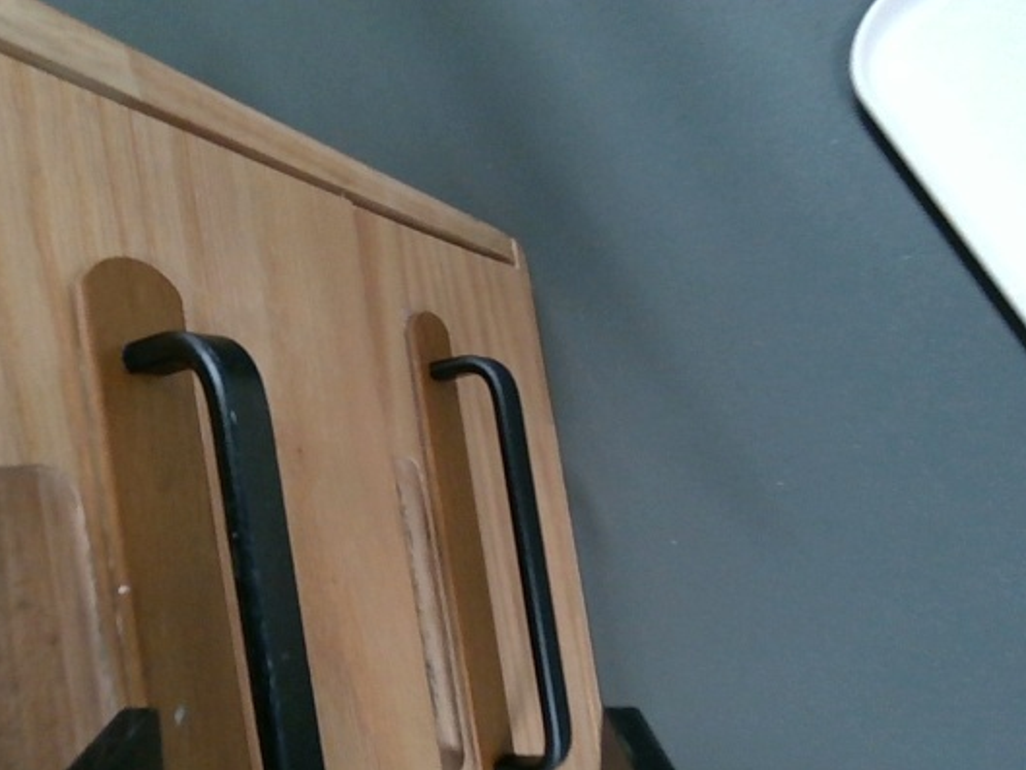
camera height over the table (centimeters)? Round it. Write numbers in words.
Thirty-nine centimetres
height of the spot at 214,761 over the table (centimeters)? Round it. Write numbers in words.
Twenty-seven centimetres
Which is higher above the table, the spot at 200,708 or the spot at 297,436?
The spot at 200,708
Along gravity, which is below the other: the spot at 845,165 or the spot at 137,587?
The spot at 845,165
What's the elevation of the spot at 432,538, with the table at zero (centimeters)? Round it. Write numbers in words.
Fifteen centimetres
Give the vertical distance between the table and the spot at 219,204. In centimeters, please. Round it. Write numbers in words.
Twenty-three centimetres
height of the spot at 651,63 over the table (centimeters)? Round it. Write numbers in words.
Zero centimetres
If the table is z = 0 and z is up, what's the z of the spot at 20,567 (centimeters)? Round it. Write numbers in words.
Thirty-one centimetres
